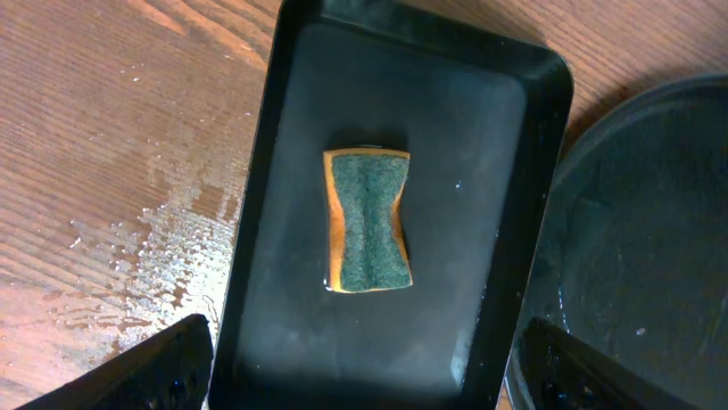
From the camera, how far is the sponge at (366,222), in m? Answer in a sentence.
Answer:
Along the camera's viewing axis, the sponge at (366,222) is 0.229 m out.
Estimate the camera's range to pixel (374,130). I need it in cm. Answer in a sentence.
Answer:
Pixel (374,130) lies at roughly 25.5 cm from the camera.
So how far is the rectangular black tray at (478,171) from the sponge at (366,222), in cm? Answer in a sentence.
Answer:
The Euclidean distance from the rectangular black tray at (478,171) to the sponge at (366,222) measures 9.7 cm.
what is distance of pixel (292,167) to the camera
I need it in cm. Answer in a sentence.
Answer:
Pixel (292,167) lies at roughly 24.7 cm from the camera.
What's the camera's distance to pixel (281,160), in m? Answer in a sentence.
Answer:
From where the picture was taken, pixel (281,160) is about 0.246 m away.
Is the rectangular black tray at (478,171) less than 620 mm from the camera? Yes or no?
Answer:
Yes
